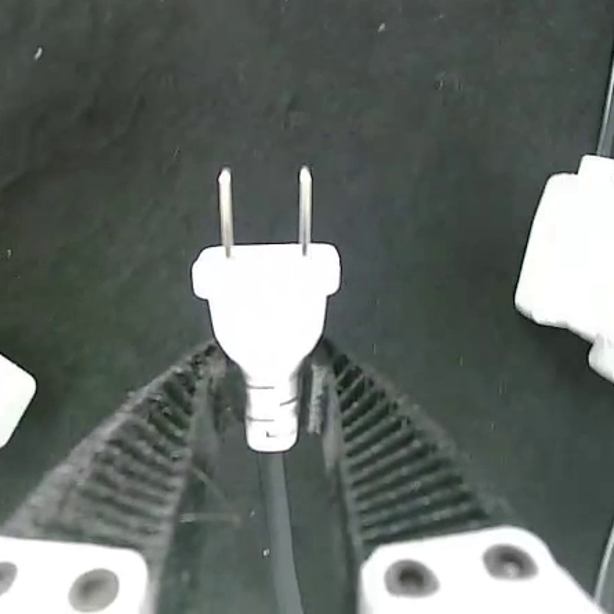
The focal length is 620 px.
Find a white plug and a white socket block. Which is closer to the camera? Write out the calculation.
White plug: at (265, 290), depth ≈ 11.8 cm
White socket block: at (584, 240), depth ≈ 20.4 cm
Depths: 11.8 < 20.4
Closer to the camera: white plug
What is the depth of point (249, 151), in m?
0.21
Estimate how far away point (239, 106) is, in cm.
20.5
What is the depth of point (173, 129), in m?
0.20
